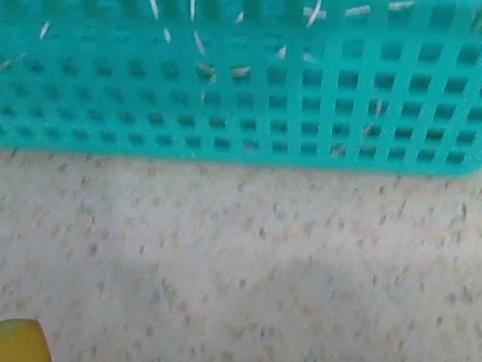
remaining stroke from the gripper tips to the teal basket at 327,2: 59 millimetres.
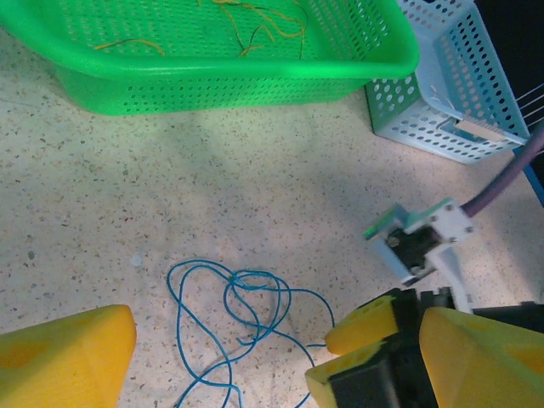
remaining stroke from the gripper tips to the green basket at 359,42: 376 millimetres.
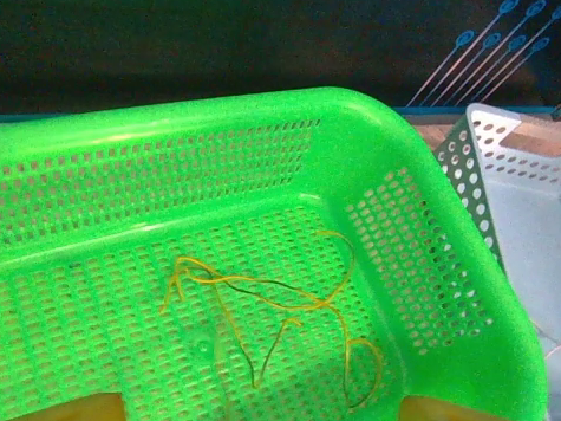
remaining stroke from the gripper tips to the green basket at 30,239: 202 millimetres.
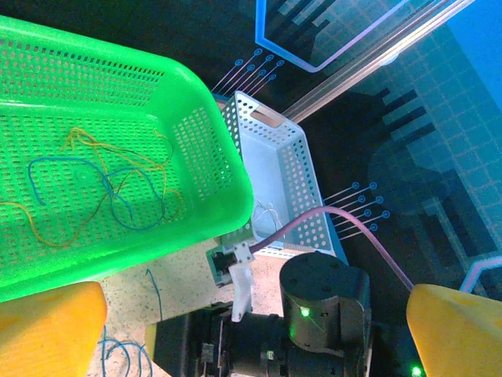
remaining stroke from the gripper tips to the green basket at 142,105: 408 millimetres.
